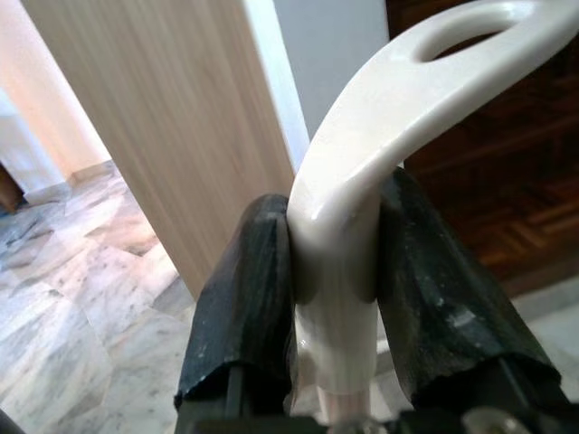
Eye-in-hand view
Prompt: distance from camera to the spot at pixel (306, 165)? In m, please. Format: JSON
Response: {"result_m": 0.073}

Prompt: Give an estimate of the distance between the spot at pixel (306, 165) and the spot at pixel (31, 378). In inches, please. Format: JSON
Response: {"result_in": 60.5}

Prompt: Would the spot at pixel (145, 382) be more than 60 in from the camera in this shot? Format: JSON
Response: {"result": false}

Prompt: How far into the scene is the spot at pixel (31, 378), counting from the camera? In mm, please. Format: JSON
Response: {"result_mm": 1215}

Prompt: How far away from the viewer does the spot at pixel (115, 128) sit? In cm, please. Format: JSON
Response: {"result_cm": 92.1}

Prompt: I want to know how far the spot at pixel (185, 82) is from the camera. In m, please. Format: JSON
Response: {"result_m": 0.891}

